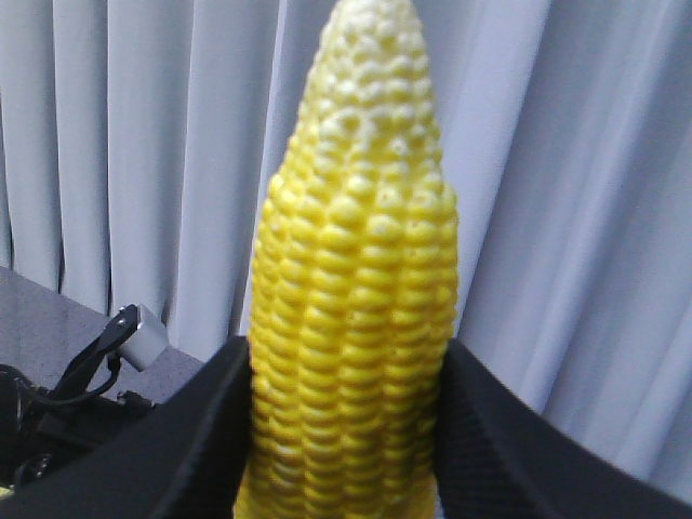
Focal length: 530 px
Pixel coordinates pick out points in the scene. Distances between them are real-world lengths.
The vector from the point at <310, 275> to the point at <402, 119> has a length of 3.1 centimeters.
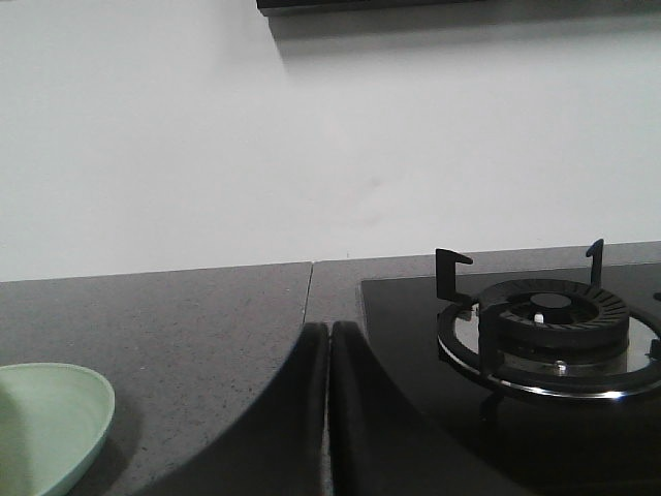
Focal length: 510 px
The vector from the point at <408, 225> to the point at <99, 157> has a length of 40.8 centimeters.
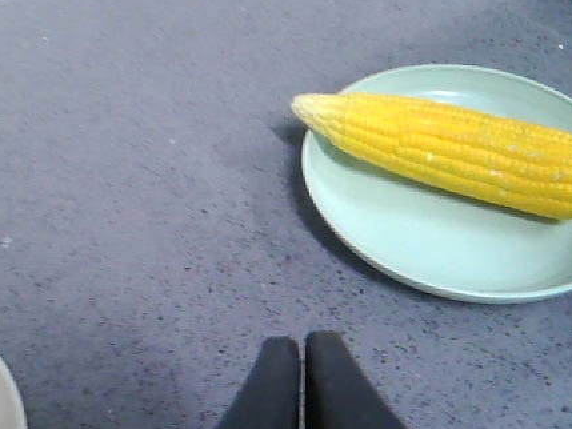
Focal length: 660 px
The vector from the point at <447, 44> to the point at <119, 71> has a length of 25.6 centimeters.
